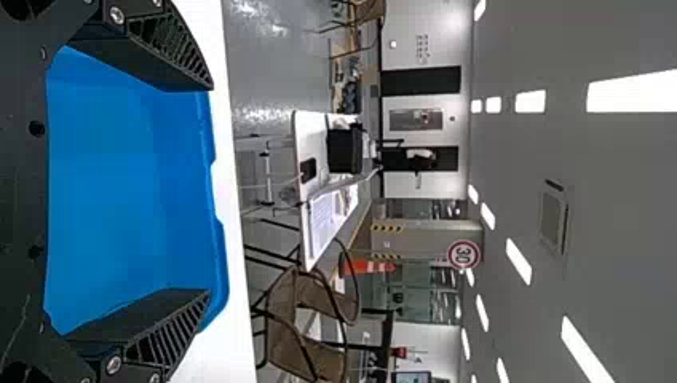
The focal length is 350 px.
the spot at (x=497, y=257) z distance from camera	21.5 feet
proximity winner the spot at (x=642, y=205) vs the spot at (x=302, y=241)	The spot at (x=302, y=241)
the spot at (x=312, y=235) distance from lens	4.4 feet
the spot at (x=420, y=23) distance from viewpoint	26.5 feet
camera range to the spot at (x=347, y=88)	17.7 feet
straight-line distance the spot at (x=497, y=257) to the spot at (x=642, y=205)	14.0 feet
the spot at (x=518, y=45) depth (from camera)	17.6 feet
